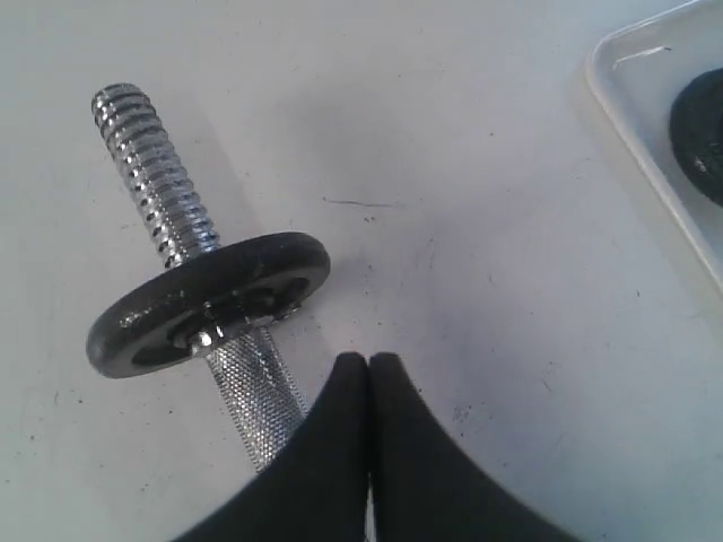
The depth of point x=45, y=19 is 29.8cm.
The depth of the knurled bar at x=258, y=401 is 18.2cm.
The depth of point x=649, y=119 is 32.2cm.
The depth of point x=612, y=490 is 24.4cm.
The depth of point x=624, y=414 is 25.6cm.
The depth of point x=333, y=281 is 26.0cm.
